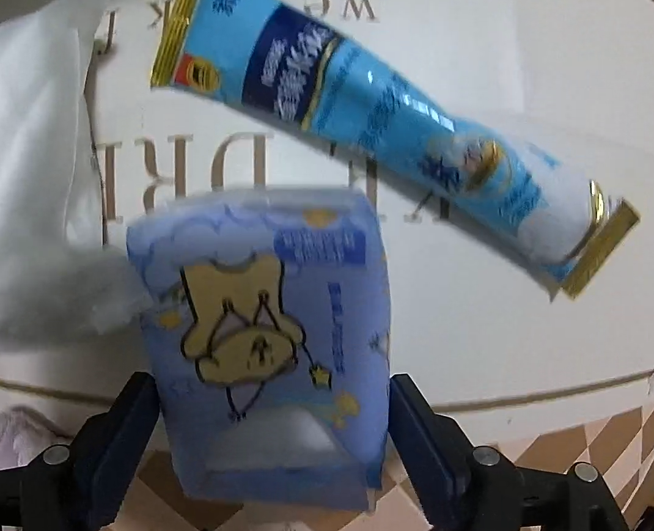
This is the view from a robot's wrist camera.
1. camera to the spot at pixel [525, 461] distance pls
Answer in cm. Digits only.
15.1
2. Distance of the spot at pixel [344, 170] from the lens (cm)? Digits only.
12.0
3. Measure the spot at pixel [344, 170] to the spot at pixel [338, 263], straight line. Answer in cm. Digits only.
4.4
